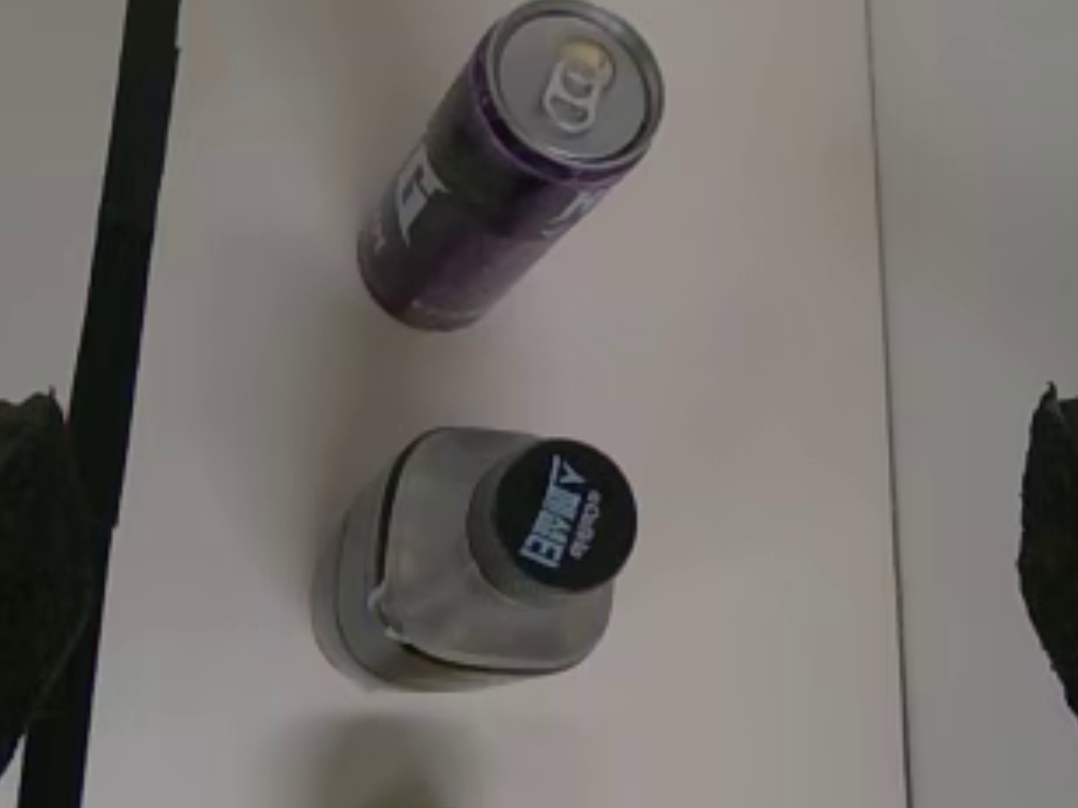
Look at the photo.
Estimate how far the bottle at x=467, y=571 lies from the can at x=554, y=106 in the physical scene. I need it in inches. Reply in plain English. Taking depth into account, the can at x=554, y=106 and the bottle at x=467, y=571 are 5.2 in apart.
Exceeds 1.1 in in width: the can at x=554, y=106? Yes
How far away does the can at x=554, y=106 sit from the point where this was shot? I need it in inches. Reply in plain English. The range from the camera to the can at x=554, y=106 is 15.3 in.
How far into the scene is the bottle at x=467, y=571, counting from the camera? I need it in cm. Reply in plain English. Looking through the camera, the bottle at x=467, y=571 is about 35.0 cm away.
